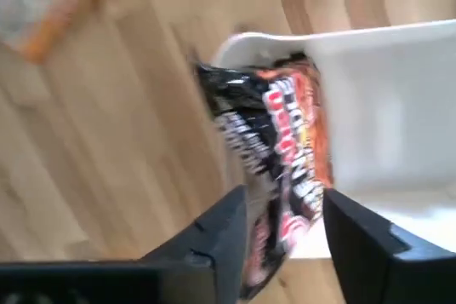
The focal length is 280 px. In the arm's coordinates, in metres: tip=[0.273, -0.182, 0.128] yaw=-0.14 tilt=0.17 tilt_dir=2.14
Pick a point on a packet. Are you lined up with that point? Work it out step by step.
Packet: at (272, 162)
Going straight down, the gripper lands at: (290, 139)
Error right in the picture ≈ -0.008 m
Error up in the picture ≈ 0.009 m (measured parallel to the ground, though from here the point appears below the landing spot)
Picture right, in the arm's axes = (cos(yaw), sin(yaw)) = (cos(-0.14), sin(-0.14)) = (0.990, -0.140)
Picture up, in the arm's axes = (-sin(yaw), cos(yaw)) = (0.140, 0.990)
Move = error right · picture right + error up · picture up = -0.008 · (0.990, -0.140) + 0.009 · (0.140, 0.990) = (-0.007, 0.010) m
New position = tip + move = (0.273, -0.182) + (-0.007, 0.010) = (0.266, -0.172) m
Distance to move = √((-0.007)² + 0.010²) = 0.012 m
Lined up (within 0.02 m)? 0.012 < 0.02, so yes
